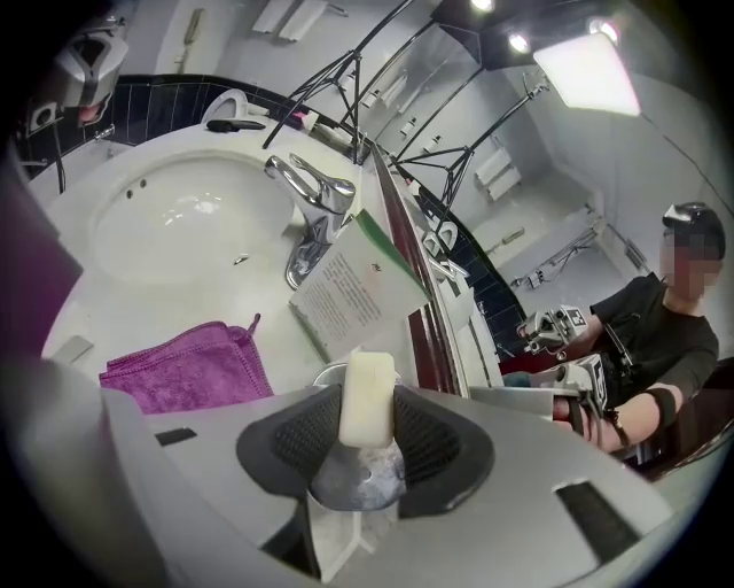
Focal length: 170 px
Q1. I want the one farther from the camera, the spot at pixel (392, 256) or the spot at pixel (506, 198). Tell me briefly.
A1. I think the spot at pixel (506, 198).

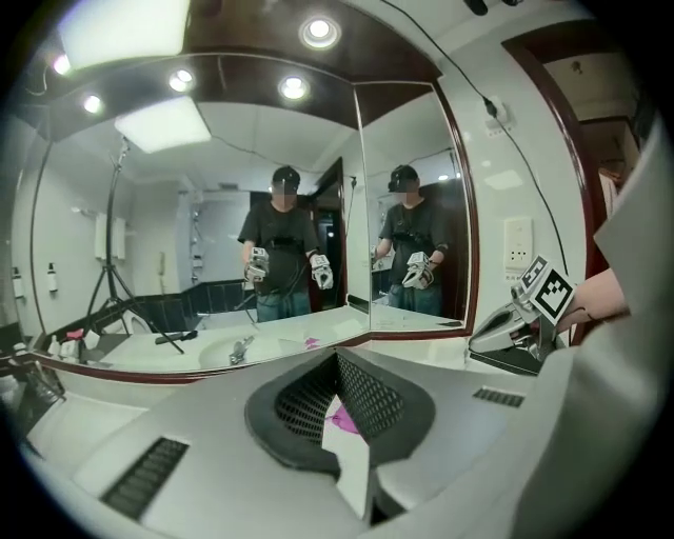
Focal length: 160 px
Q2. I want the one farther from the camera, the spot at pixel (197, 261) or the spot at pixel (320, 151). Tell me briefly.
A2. I think the spot at pixel (197, 261).

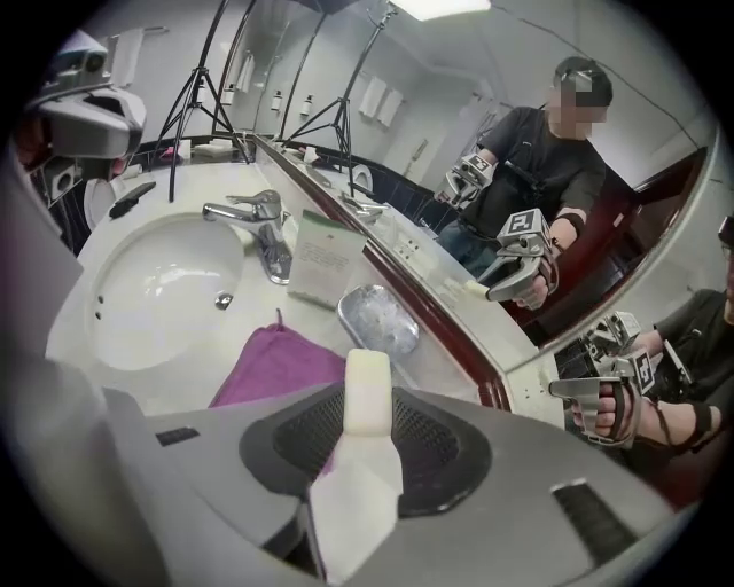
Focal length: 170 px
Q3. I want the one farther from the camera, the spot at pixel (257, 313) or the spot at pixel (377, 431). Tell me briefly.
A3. I think the spot at pixel (257, 313).

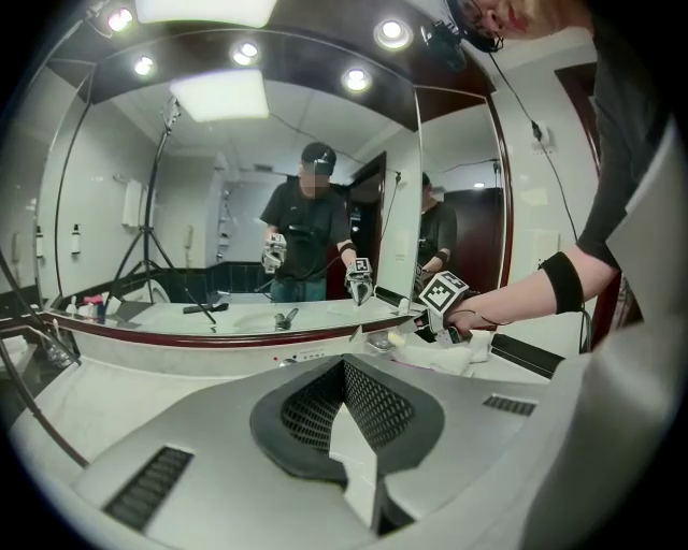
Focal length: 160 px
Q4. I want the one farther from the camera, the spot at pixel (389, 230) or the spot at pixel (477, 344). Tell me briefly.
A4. I think the spot at pixel (389, 230).

